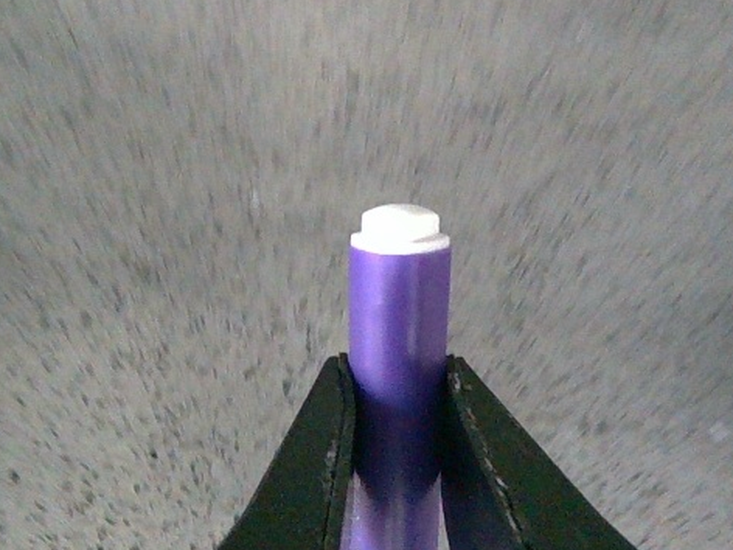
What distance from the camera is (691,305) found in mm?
197

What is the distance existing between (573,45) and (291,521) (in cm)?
19.0

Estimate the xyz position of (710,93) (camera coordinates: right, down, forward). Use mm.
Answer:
(116, -61, 212)

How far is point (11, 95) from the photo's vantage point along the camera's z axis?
0.171m

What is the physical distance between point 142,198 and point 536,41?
0.445ft

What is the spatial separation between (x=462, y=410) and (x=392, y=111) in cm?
12.6

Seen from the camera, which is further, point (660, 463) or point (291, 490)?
point (660, 463)

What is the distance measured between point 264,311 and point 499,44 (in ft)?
0.377

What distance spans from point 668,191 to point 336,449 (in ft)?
0.553

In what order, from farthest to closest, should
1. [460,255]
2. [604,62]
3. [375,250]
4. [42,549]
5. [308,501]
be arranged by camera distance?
[604,62] → [460,255] → [42,549] → [375,250] → [308,501]

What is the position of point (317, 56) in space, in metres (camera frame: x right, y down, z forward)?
(-0.015, -0.068, 0.189)

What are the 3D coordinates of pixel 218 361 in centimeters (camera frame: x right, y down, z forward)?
(-4.1, 2.3, 16.8)

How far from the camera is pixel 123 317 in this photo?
16.6 centimetres

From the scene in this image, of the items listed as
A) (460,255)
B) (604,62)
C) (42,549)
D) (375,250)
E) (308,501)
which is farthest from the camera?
(604,62)

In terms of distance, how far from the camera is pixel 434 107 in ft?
0.633

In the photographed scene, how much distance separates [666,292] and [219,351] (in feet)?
0.449

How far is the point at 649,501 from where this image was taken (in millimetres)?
184

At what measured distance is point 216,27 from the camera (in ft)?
0.607

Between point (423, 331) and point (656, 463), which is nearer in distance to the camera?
point (423, 331)

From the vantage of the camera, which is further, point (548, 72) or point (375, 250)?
point (548, 72)

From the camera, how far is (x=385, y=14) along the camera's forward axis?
19.6cm

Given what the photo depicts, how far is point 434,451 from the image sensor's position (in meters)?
0.093

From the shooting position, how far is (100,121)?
0.570 ft
